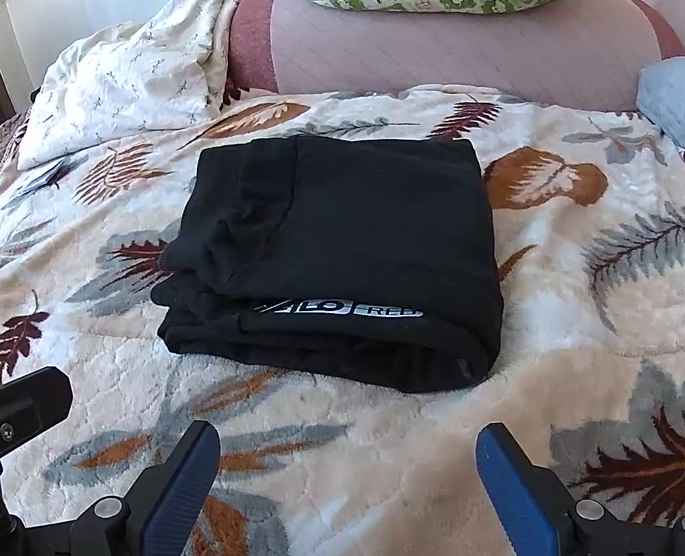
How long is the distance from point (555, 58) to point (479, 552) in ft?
1.990

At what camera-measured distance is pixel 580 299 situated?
7.14 inches

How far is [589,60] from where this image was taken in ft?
1.462

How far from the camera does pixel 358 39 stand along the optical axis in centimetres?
50.8

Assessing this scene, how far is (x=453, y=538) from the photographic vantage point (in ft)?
0.421

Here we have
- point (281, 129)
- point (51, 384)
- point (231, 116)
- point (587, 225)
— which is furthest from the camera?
point (231, 116)

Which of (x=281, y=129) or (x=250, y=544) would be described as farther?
(x=281, y=129)

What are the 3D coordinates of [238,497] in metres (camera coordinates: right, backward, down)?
(-0.047, -0.151, 0.095)

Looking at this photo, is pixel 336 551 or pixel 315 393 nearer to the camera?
pixel 336 551

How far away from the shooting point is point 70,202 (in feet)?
1.300

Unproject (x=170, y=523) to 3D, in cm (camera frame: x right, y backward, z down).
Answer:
(-3.9, -7.0, 5.3)

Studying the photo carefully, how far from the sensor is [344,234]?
8.27 inches

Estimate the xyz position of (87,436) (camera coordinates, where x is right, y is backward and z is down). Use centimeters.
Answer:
(-14.4, -17.7, 8.5)

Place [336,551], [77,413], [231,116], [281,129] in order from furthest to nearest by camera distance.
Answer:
[231,116], [281,129], [77,413], [336,551]

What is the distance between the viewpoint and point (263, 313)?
0.605ft

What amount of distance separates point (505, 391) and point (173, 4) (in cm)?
78.2

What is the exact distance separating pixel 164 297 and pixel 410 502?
0.552ft

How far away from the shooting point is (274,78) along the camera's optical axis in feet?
1.836

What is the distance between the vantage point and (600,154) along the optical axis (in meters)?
0.354

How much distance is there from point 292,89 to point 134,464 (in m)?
0.556

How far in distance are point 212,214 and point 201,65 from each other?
0.432m

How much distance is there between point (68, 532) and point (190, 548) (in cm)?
10.0

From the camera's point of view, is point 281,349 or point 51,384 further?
point 281,349
